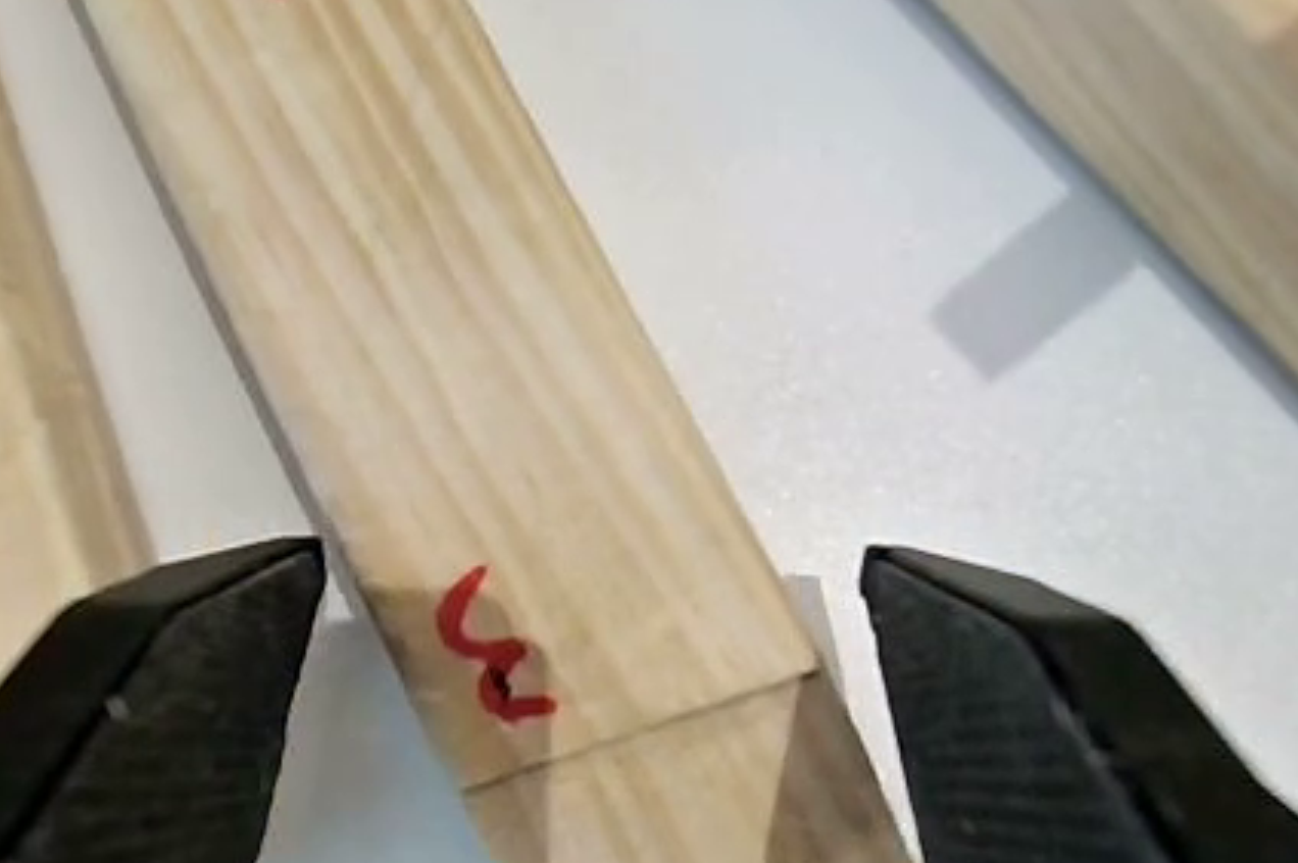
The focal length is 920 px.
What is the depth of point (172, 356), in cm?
11.4
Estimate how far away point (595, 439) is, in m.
0.10
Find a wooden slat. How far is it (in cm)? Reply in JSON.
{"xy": [515, 478], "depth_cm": 9.5}
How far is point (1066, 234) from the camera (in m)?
0.11
